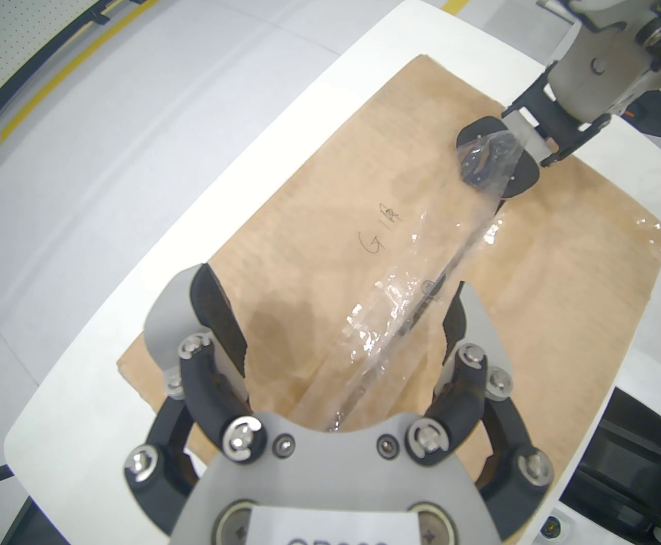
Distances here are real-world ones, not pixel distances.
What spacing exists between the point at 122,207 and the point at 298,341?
135.6cm

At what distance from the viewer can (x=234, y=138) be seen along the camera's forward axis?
3.701 feet

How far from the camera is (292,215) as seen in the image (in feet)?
0.51

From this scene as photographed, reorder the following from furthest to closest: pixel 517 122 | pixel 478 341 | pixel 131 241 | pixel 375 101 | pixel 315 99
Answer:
1. pixel 131 241
2. pixel 315 99
3. pixel 375 101
4. pixel 517 122
5. pixel 478 341

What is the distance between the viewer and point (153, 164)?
1.10m

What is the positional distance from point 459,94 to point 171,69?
1.72 meters

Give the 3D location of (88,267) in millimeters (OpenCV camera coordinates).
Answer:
(-1066, -23, 997)

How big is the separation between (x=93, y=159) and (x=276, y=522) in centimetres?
169.7

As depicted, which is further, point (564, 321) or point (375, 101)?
point (375, 101)

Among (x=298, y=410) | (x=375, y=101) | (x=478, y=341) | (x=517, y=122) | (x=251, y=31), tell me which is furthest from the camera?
(x=251, y=31)

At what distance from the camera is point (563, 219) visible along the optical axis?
16.1 cm

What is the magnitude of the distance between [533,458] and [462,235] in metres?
0.12

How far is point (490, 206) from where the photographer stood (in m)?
0.15

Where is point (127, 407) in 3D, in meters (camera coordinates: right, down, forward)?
(-0.255, 0.164, 0.283)

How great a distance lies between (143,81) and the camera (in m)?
1.22

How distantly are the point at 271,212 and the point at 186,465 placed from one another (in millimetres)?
130

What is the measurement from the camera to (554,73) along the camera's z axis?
0.13 meters

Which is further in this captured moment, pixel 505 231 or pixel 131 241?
pixel 131 241

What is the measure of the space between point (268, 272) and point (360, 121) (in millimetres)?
128

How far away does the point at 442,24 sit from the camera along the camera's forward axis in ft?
1.36

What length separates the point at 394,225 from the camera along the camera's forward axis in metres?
0.16

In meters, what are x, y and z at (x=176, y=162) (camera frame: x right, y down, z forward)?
(-0.742, -0.513, 1.105)

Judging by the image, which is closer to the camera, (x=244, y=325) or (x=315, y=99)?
(x=244, y=325)
